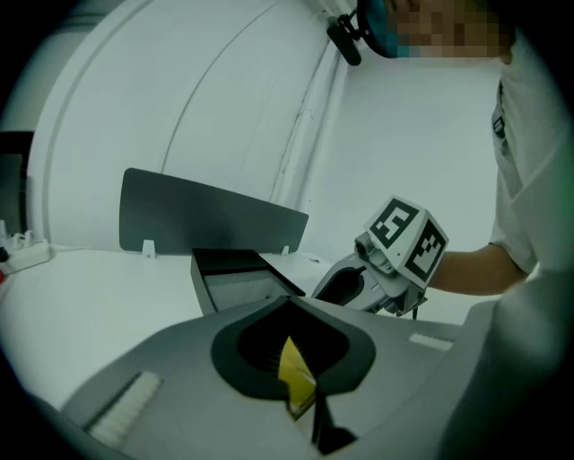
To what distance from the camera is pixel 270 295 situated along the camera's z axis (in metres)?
0.282

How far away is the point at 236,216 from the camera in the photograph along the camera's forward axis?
478 millimetres

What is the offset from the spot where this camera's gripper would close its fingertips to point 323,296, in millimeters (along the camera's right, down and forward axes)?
(47, 49, 83)

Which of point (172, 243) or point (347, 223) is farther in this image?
point (347, 223)

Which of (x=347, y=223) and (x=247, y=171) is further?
(x=347, y=223)

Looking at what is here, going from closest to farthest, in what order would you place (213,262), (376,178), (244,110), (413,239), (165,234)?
(413,239)
(213,262)
(165,234)
(244,110)
(376,178)

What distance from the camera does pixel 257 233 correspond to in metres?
0.573

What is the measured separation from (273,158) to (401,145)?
808 mm

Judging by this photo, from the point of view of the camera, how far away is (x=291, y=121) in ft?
2.085

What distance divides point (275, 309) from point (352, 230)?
843mm

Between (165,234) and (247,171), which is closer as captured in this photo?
(165,234)

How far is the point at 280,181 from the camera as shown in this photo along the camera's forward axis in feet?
2.180

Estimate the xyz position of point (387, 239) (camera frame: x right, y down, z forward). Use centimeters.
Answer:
(10.7, 1.1, 12.5)

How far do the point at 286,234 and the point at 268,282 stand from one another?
0.386m

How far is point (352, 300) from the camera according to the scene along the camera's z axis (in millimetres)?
142

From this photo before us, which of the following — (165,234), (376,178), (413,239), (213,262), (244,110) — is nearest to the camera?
(413,239)

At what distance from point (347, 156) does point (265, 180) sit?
2.063 ft

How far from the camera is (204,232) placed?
0.416m

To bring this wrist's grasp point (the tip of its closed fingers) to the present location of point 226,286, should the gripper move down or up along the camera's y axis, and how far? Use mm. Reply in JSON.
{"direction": "down", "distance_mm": 67}

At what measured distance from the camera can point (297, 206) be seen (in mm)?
842

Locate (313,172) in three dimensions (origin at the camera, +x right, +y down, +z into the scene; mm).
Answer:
(157, -346, 787)

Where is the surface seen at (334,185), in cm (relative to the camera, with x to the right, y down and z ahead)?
(32.7, -31.0, 90.5)

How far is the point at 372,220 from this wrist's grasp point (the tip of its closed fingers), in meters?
0.135

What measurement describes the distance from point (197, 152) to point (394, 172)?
1017 mm

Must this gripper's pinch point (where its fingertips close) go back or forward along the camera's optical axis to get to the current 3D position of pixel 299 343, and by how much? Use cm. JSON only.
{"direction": "back", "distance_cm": 2.3}

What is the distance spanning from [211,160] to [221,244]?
13.11 inches

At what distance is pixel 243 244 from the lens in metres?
0.543
